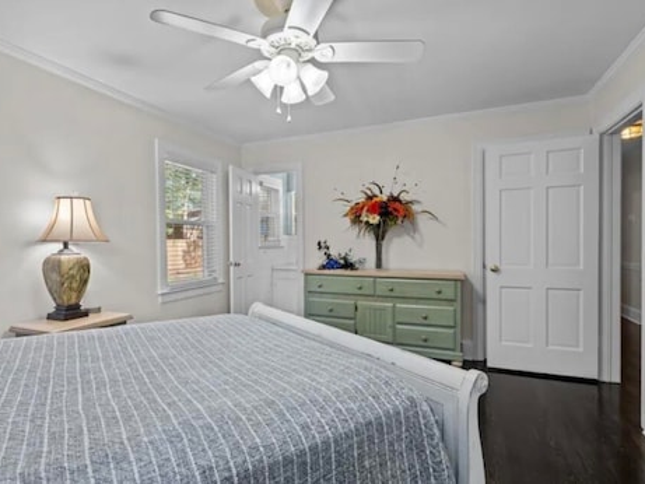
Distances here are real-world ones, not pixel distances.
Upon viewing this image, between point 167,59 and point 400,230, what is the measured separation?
8.76 feet

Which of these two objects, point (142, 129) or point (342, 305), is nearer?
point (142, 129)

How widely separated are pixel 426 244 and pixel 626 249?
372 centimetres

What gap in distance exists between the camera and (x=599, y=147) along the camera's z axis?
3.27m

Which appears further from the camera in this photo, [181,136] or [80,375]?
[181,136]

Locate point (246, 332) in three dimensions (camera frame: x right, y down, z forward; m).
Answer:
(-0.33, 0.39, 1.65)

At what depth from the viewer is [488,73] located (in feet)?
9.66

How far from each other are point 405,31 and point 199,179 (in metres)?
2.56

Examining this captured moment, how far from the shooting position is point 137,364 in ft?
4.00

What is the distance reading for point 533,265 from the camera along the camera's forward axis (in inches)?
136

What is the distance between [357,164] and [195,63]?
2.14m

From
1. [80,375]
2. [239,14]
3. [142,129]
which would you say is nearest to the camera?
[80,375]

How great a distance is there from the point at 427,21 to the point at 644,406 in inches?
100

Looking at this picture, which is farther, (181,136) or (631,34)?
(181,136)

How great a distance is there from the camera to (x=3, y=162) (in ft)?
7.19

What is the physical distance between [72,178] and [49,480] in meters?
2.58

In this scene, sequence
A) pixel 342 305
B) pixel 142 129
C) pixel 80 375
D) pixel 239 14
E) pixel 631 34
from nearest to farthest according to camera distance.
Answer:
pixel 80 375 → pixel 239 14 → pixel 631 34 → pixel 142 129 → pixel 342 305

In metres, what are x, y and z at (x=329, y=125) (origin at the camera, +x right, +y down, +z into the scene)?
(0.06, -1.24, 4.15)

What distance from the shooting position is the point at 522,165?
348 cm

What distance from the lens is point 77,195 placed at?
2.68m

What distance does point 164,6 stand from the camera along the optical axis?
6.37 feet

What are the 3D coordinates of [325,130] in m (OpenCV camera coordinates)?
(0.01, -1.24, 4.35)

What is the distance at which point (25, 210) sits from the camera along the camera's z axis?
232 centimetres
